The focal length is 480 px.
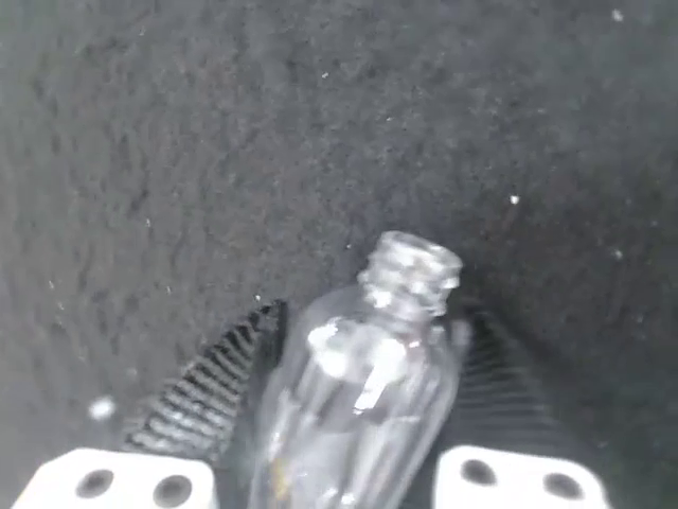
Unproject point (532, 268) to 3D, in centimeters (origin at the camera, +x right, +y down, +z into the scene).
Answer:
(5.0, 0.5, 12.1)

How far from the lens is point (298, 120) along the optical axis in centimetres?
13.6

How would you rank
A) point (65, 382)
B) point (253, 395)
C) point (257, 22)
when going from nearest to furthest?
point (253, 395), point (257, 22), point (65, 382)

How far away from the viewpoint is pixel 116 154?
0.160 m

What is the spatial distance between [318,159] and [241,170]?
0.025m

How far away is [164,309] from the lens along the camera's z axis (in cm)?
16.3

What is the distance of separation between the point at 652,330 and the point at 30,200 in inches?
7.86

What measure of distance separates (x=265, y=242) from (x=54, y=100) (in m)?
0.092

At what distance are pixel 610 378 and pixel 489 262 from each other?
0.040 metres

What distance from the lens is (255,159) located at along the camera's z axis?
5.62 inches

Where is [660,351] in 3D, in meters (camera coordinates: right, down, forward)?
(0.077, 0.024, 0.113)

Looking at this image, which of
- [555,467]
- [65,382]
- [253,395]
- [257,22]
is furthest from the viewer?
[65,382]

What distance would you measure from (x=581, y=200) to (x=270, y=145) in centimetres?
8.3

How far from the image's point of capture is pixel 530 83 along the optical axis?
114mm

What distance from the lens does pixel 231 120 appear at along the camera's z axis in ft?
0.471

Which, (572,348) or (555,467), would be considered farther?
(572,348)

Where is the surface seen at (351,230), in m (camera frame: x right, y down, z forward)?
(0.005, -0.005, 0.136)

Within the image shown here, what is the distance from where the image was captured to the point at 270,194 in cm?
14.3

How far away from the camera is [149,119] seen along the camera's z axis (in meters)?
0.154

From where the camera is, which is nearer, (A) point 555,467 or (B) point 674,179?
(A) point 555,467

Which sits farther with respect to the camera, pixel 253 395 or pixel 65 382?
pixel 65 382

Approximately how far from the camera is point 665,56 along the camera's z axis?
4.10 inches

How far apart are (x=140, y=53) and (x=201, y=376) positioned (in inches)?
4.18
